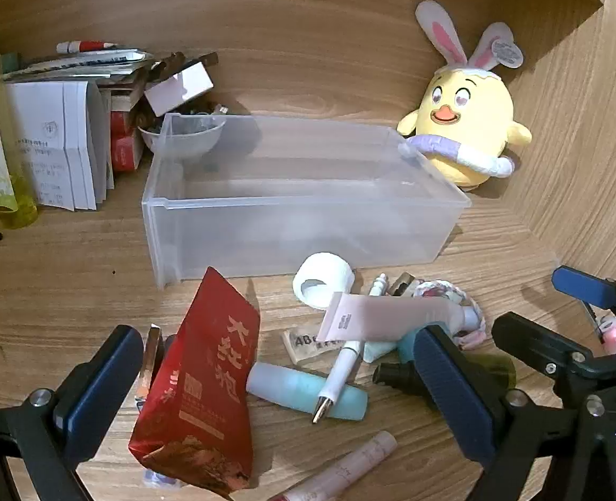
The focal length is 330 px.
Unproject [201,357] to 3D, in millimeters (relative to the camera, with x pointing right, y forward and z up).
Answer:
(-53, 152, -54)

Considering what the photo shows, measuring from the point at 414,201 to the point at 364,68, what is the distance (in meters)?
0.28

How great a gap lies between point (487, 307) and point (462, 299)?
0.06m

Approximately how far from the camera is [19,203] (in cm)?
21.8

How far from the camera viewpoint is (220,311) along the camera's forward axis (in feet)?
0.61

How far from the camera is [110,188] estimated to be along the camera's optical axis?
29.9 centimetres

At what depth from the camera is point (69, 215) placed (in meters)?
0.26

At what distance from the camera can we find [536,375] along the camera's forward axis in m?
0.21

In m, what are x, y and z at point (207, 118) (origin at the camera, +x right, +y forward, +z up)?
(-0.100, 0.297, 0.132)

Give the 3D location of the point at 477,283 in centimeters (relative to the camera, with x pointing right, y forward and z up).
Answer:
(16.8, 29.2, -3.4)

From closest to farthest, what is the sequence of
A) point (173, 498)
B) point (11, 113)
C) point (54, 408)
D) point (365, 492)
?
point (54, 408) → point (173, 498) → point (365, 492) → point (11, 113)

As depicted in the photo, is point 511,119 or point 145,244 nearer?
point 145,244

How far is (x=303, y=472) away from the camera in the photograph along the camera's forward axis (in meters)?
0.15

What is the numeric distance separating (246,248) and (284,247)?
27 millimetres

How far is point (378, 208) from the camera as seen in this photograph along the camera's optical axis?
0.23m

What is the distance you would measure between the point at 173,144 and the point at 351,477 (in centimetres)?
32.1

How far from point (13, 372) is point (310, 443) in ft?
0.65

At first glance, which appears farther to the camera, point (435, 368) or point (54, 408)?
point (435, 368)

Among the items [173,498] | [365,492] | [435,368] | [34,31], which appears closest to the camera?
[435,368]

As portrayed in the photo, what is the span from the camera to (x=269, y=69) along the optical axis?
1.248 ft

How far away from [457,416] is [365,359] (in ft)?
0.44

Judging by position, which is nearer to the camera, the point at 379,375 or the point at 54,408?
the point at 54,408

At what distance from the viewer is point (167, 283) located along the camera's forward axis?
0.744 feet
